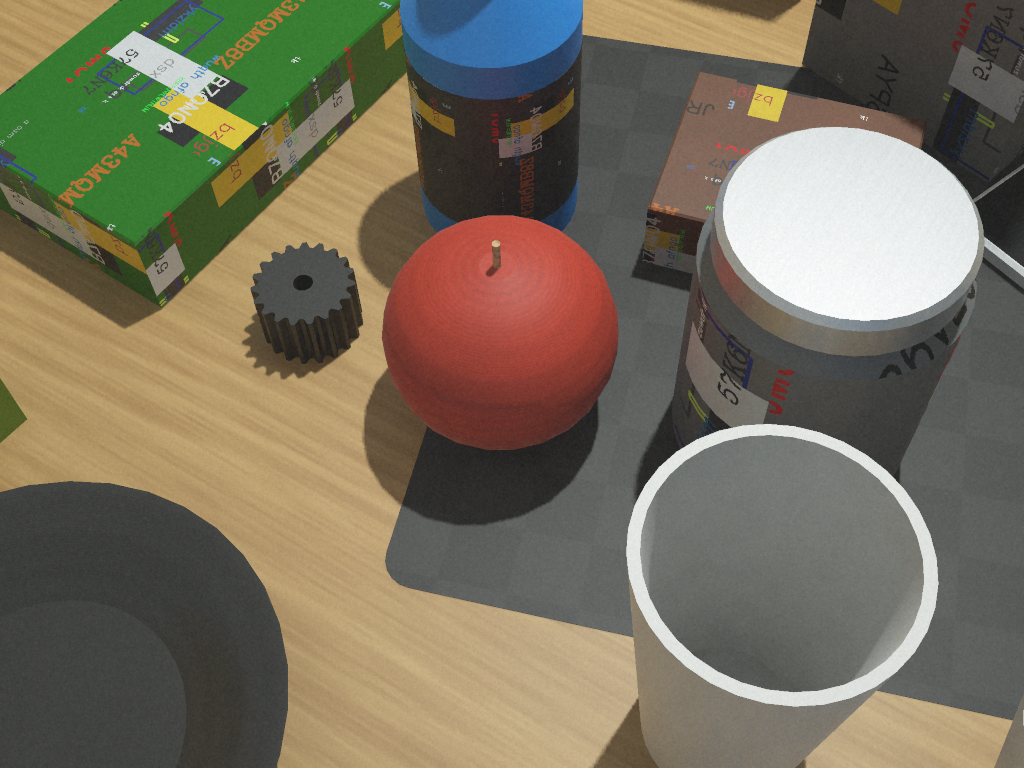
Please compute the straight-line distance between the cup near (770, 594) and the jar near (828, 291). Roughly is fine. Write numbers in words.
nine centimetres

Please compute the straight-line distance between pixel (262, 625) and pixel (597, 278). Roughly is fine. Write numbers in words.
fourteen centimetres

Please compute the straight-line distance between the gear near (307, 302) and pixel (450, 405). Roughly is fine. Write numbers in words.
eight centimetres

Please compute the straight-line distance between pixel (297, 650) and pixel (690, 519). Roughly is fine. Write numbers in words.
fourteen centimetres

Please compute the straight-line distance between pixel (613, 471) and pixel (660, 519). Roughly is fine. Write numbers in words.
twelve centimetres

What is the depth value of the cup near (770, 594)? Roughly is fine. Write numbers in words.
thirty-five centimetres

